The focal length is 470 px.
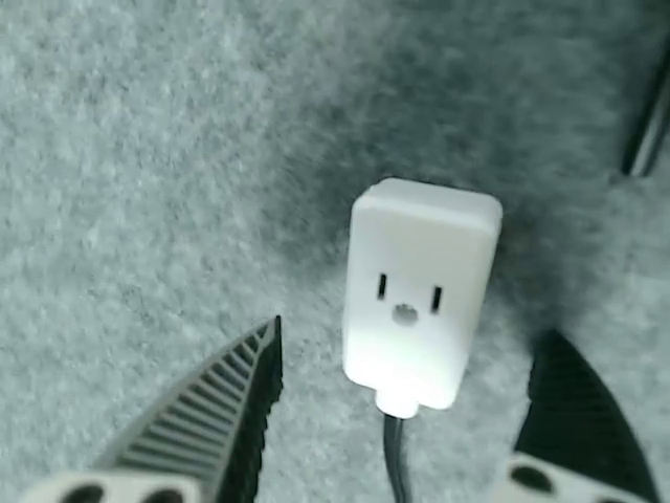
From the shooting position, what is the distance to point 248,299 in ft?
0.470

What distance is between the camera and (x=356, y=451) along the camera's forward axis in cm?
14.9

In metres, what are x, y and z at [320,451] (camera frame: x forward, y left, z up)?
(0.154, 0.001, -0.065)

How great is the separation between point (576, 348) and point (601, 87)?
0.184 ft

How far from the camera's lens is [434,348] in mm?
108

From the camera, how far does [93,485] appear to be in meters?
0.070

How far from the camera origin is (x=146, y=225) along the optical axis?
14.6 centimetres

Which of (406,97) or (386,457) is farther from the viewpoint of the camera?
(386,457)

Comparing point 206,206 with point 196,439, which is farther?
point 206,206

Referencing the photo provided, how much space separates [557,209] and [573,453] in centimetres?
5.3

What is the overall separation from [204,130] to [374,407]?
93 millimetres

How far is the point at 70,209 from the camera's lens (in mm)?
154

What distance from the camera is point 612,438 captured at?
3.26 inches

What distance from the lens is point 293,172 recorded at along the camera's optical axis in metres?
0.124

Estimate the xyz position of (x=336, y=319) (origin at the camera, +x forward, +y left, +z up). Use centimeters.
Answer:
(13.6, -0.4, -2.0)

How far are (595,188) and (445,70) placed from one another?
41 mm

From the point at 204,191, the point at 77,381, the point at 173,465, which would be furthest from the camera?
the point at 77,381

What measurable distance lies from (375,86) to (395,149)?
1.5 centimetres

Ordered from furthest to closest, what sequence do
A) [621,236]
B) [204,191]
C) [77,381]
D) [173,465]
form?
[77,381]
[204,191]
[621,236]
[173,465]

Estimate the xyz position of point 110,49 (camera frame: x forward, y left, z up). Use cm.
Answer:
(12.9, 5.8, 5.3)

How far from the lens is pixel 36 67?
13.9cm

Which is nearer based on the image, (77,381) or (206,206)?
(206,206)

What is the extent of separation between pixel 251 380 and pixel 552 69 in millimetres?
89
